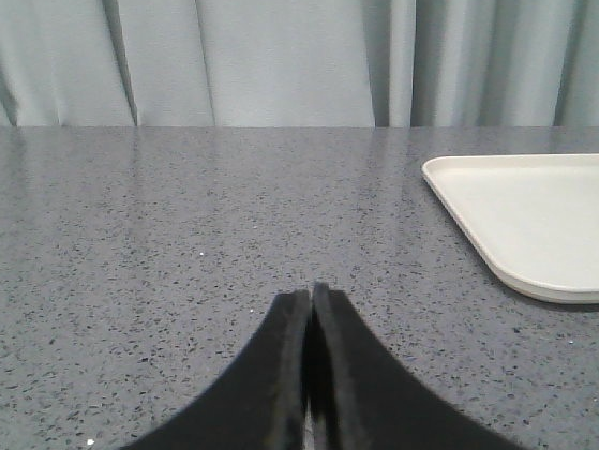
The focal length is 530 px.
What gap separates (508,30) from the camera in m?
0.572

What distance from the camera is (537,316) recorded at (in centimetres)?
26.9

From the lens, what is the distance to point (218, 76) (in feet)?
1.879

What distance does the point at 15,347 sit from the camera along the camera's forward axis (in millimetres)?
246

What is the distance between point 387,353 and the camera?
85 mm

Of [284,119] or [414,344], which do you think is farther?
[284,119]

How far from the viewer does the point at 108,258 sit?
32.0 cm

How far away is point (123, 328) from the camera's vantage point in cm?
25.9

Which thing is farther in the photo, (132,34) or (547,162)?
(132,34)

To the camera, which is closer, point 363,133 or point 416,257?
point 416,257

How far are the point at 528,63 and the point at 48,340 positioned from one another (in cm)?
54.2

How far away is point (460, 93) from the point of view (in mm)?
591

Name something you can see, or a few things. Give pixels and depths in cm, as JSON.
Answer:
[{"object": "plate", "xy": [544, 223], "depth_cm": 36.5}]

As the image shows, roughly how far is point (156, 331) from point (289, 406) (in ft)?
0.657

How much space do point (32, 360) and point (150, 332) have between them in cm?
5.0

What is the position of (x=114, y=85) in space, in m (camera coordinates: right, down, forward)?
(-0.200, -0.151, 0.572)

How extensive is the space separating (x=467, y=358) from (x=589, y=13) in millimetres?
493

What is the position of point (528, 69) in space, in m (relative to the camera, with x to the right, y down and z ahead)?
(0.253, -0.172, 0.577)
